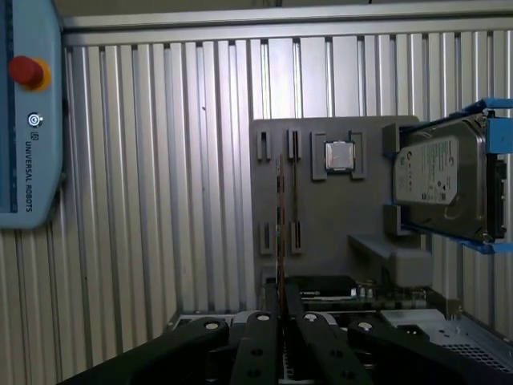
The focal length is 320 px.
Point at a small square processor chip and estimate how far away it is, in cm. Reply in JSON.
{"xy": [338, 156], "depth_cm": 37.2}
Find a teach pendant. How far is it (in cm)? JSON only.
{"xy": [28, 120], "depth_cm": 35.1}
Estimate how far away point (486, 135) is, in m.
0.234
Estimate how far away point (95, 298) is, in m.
0.397
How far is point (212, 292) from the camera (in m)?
0.397
